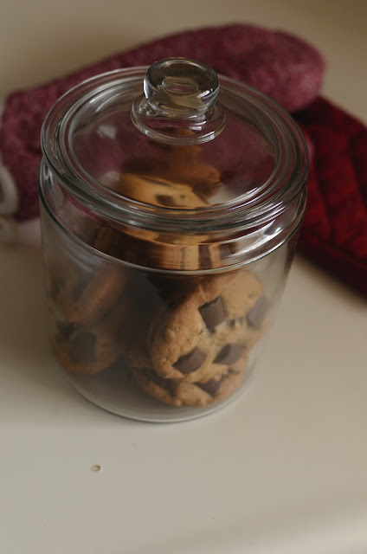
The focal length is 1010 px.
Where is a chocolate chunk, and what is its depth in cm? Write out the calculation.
Location: (213, 312)
Edges: (209, 329), (217, 296)
Size in the image = sqrt((217 - 209)^2 + (329 - 296)^2) = 34 px
Physical size: about 1.9 cm
Distance from the camera = focal length * physical size / size in the image = 1010 * 1.9 / 34 = 56.4 cm
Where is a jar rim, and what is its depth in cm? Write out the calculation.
Location: (165, 216)
Edges: (41, 144), (305, 183)
Size in the image = sqrt((305 - 41)^2 + (183 - 144)^2) = 267 px
Physical size: about 14.4 cm
Distance from the camera = focal length * physical size / size in the image = 1010 * 14.4 / 267 = 54.5 cm
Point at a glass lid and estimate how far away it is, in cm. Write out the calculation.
Location: (175, 144)
Edges: (45, 128), (305, 162)
Size in the image = sqrt((305 - 45)^2 + (162 - 128)^2) = 262 px
Physical size: about 14.2 cm
Distance from the camera = focal length * physical size / size in the image = 1010 * 14.2 / 262 = 54.7 cm
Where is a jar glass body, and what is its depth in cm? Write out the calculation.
Location: (161, 300)
Edges: (47, 285), (273, 316)
Size in the image = sqrt((273 - 47)^2 + (316 - 285)^2) = 228 px
Physical size: about 12.8 cm
Distance from the camera = focal length * physical size / size in the image = 1010 * 12.8 / 228 = 56.7 cm
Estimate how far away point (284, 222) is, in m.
0.564
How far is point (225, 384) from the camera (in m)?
0.603
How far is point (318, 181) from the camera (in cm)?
74.6
